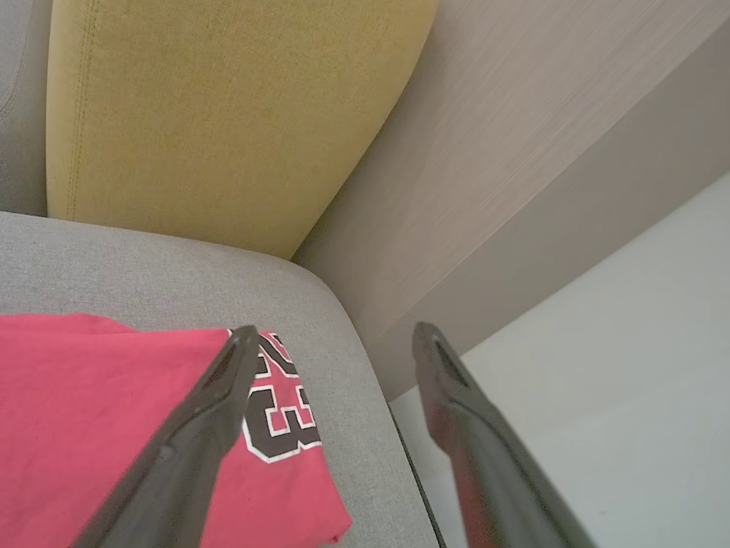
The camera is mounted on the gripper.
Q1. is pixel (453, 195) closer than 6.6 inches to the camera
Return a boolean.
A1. False

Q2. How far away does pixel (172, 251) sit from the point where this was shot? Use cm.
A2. 33.9 centimetres

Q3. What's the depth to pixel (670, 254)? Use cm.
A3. 47.4 centimetres

